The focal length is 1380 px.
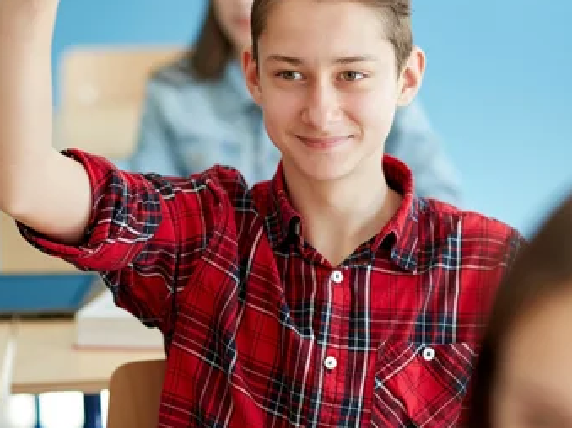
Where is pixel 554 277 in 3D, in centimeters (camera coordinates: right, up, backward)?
(12, -3, -63)

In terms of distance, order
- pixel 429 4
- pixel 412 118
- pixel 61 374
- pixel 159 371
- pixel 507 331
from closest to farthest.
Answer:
pixel 507 331 → pixel 159 371 → pixel 61 374 → pixel 412 118 → pixel 429 4

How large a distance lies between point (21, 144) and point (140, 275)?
1.09 feet

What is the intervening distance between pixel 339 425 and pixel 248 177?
1496mm

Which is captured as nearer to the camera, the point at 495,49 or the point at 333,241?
the point at 333,241

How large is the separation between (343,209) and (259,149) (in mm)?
1446

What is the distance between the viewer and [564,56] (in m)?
5.28

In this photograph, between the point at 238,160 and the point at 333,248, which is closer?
the point at 333,248

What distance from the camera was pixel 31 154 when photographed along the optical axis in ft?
4.35

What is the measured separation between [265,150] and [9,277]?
67 cm

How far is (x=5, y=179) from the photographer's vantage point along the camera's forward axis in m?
1.33

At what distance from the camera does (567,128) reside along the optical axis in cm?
534

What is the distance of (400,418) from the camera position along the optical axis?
162cm

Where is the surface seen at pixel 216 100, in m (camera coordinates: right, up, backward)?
(-0.16, 0.26, -3.15)

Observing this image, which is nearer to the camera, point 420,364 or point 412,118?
point 420,364

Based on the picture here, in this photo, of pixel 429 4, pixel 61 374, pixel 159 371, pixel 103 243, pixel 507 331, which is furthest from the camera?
pixel 429 4

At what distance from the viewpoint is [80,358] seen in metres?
2.24

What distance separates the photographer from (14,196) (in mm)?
1340

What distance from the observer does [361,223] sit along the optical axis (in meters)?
1.67

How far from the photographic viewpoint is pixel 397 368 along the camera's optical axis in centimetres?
162

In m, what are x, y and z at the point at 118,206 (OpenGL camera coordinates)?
(-0.18, 0.01, -1.48)

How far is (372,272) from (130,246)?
0.31 meters

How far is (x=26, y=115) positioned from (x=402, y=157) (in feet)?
5.20
